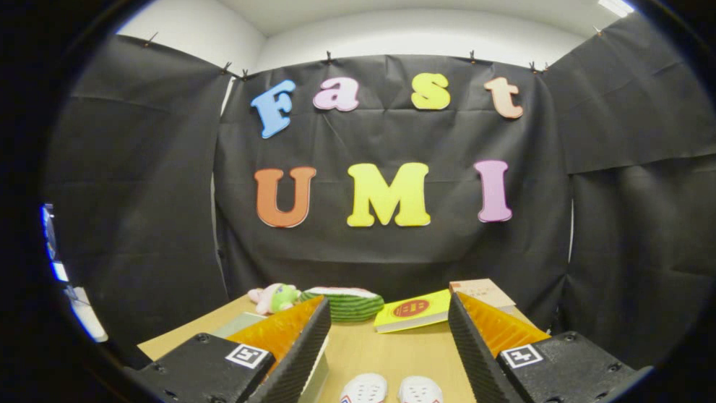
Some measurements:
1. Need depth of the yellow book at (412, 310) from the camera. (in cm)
67.4cm.
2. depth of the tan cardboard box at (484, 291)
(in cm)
64.7cm.
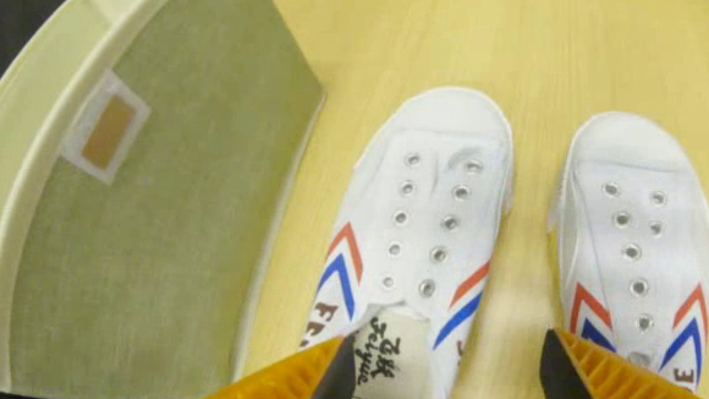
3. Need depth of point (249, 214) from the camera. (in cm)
24.6cm.
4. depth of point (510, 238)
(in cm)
20.6cm.
